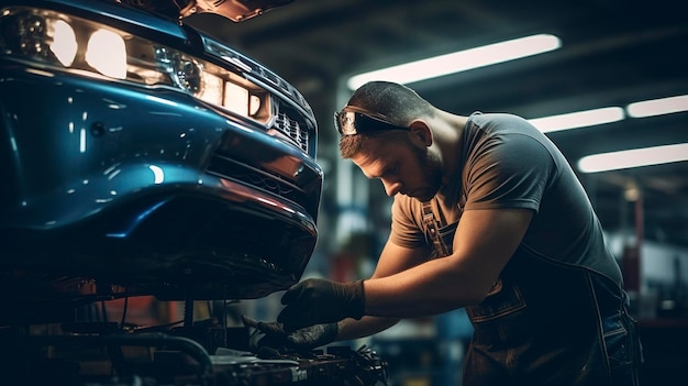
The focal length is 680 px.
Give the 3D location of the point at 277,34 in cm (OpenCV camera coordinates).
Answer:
(-71, -169, 720)

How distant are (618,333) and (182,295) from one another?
1.37 metres

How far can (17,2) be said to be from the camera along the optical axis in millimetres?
1412

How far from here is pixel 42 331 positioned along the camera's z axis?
2322 millimetres

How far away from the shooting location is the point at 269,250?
1.95m

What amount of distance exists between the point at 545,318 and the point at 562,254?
0.65ft

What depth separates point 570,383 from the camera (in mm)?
1986

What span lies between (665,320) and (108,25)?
481 centimetres

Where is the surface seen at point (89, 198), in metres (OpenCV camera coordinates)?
(-0.52, 0.01, 1.39)

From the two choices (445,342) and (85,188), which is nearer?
(85,188)

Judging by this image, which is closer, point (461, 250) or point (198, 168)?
point (198, 168)

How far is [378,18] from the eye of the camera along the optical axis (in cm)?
650

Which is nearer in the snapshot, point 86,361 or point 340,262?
point 86,361

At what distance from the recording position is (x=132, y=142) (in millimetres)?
1472

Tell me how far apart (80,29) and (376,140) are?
0.95m

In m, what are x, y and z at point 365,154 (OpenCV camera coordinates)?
(0.07, -0.12, 2.15)

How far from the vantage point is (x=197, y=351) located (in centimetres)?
136

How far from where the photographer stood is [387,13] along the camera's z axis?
636 centimetres

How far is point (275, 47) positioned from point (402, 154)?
226 inches

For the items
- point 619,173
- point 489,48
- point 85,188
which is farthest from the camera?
point 619,173

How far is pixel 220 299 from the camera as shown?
2.20m

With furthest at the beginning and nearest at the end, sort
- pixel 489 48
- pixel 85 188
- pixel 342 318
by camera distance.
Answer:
pixel 489 48, pixel 342 318, pixel 85 188

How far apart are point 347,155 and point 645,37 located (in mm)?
5669
